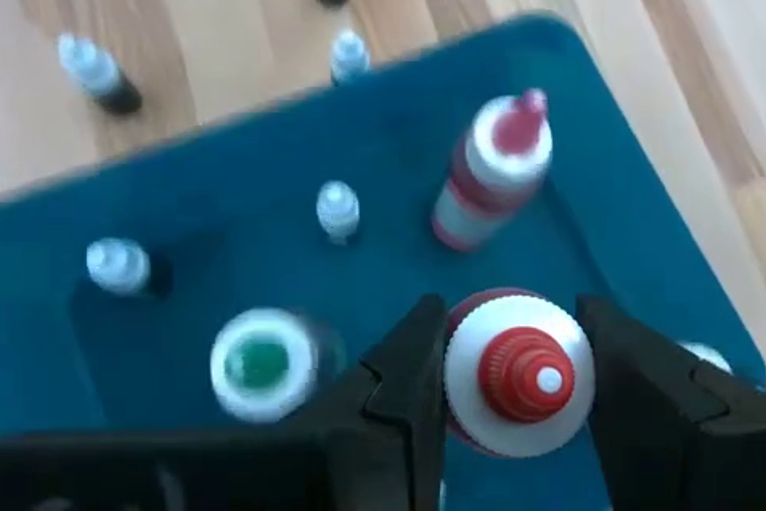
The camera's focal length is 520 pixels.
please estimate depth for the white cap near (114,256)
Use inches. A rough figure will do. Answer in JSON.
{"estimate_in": 8}
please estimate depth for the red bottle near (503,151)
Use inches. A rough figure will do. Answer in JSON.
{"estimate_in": 7}
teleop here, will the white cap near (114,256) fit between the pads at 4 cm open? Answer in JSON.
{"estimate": true}
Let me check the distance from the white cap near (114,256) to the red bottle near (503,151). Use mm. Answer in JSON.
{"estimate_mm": 148}
